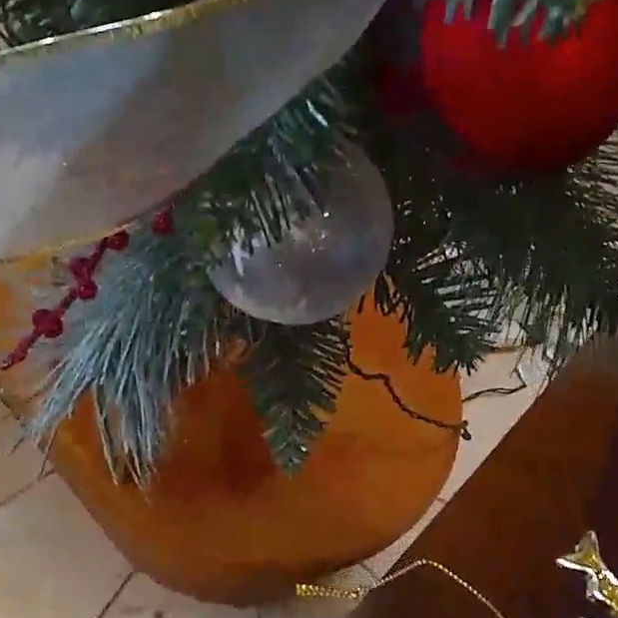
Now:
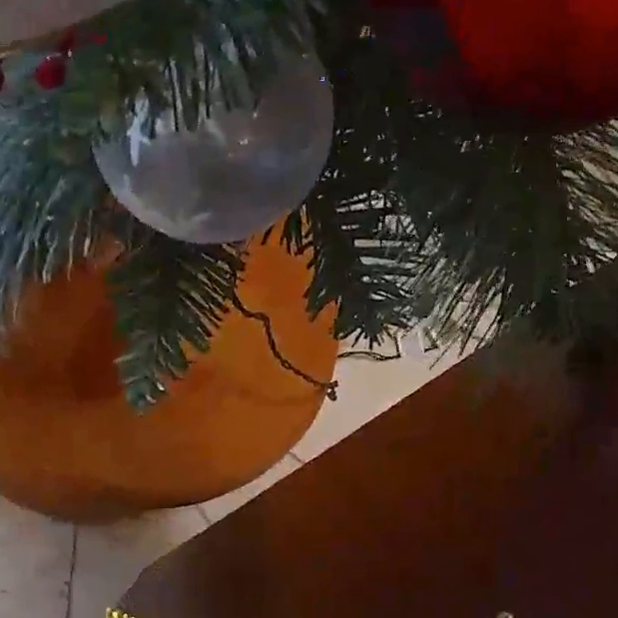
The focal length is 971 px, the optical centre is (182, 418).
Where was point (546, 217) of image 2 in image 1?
[573, 235]
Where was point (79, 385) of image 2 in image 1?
[233, 477]
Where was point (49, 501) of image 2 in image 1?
[228, 591]
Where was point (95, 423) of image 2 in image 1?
[253, 508]
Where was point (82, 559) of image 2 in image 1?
out of view
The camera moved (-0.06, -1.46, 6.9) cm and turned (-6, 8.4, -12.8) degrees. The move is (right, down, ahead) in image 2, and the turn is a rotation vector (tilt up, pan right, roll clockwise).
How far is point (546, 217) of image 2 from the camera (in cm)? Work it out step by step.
Same point in image 1: (573, 235)
Lens distortion: too large to triangulate
Depth by eye ~ 28.5 cm
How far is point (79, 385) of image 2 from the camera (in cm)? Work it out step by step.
Same point in image 1: (233, 477)
Lens distortion: small
Without the rotation = (233, 477) rotated by (6, -8.4, 12.8) degrees = (88, 370)
Shift in y = 370 - 385 = -15 px
Pixels from centre = 370 - 418 = -48 px
Depth = (focal length * move down - pixels from centre * move ahead) / shift = (971 * (-1.46) - (-48) * 6.9) / (-15) = (-1417.66 - (-331.2)) / (-15) = -1086.46 / (-15) = 72.4 cm
